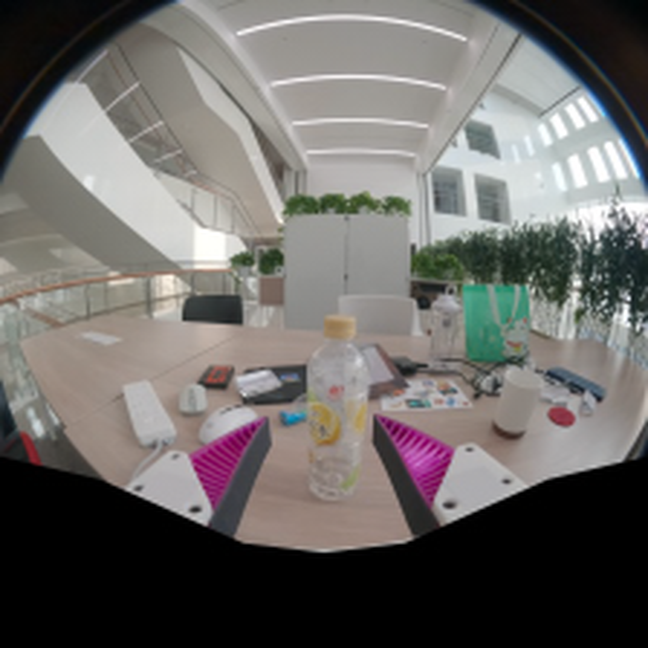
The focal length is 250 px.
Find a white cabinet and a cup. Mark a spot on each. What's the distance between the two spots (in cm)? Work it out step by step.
White cabinet: pixel (348, 267), depth ≈ 309.7 cm
Cup: pixel (513, 415), depth ≈ 32.1 cm
Difference in the image plane ≈ 84.5 cm
Depth difference = 309.7 − 32.1 = 277.6 cm
Total distance = √(difference in the image plane² + depth difference²) = √(84.5² + 277.6²) = 290.2 cm
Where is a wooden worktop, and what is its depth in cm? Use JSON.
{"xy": [319, 499], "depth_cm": 25.9}
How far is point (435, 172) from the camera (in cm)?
649.9
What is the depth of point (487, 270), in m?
3.79
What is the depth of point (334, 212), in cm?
313.6
